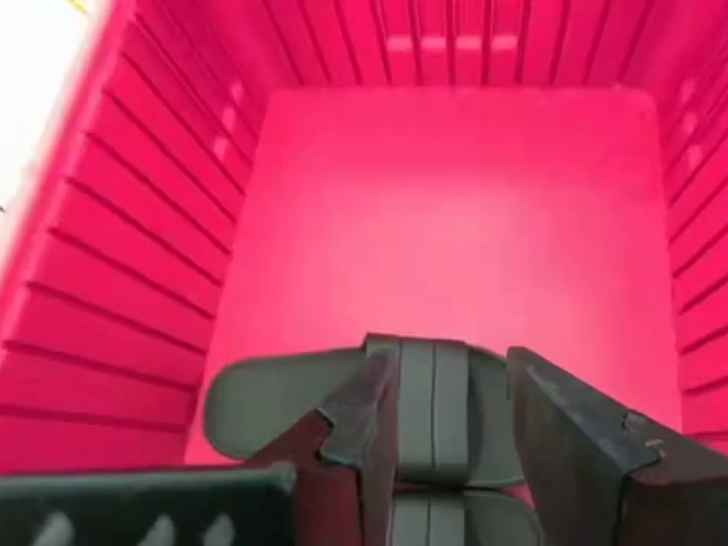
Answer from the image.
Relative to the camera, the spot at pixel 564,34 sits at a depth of 40.9 cm.
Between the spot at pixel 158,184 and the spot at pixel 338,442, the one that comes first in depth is the spot at pixel 338,442.
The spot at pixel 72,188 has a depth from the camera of 30.3 cm.
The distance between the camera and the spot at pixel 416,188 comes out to 45.8 cm.
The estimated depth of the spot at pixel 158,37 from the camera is 37.4 cm.
